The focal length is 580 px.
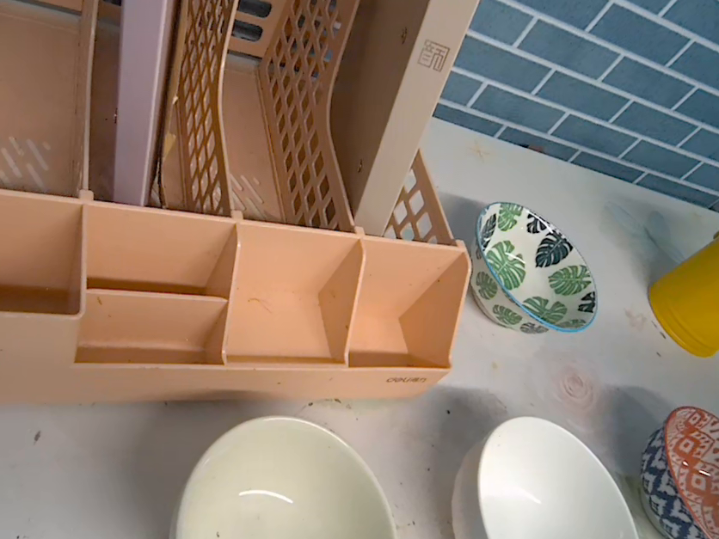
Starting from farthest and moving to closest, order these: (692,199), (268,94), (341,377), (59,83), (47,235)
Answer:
(692,199)
(268,94)
(59,83)
(341,377)
(47,235)

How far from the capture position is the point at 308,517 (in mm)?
340

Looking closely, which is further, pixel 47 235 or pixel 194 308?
pixel 194 308

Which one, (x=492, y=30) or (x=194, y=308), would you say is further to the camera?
(x=492, y=30)

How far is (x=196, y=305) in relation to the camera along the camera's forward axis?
0.32 meters

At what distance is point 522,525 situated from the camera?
1.286 feet

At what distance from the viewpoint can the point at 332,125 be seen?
1.393 feet

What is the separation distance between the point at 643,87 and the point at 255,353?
59.5 centimetres

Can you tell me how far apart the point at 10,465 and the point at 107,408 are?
53mm

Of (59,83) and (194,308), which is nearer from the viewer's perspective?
(194,308)

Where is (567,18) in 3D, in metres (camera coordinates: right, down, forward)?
(0.214, -0.246, 0.614)

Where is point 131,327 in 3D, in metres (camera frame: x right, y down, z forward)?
(-0.130, 0.031, 0.317)

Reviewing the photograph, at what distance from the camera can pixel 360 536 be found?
0.32 m

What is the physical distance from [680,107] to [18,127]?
2.416 feet

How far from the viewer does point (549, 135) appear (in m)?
0.75

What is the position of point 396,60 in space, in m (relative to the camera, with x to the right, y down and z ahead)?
(0.018, -0.106, 0.313)

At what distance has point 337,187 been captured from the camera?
1.259 feet

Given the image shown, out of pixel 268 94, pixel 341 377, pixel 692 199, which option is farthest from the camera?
pixel 692 199

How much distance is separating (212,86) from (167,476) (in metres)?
0.24

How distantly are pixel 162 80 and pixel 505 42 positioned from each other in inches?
18.61

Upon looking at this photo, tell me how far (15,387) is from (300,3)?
0.36 meters

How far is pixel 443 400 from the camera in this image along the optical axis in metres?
0.44

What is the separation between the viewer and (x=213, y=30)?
1.275 feet
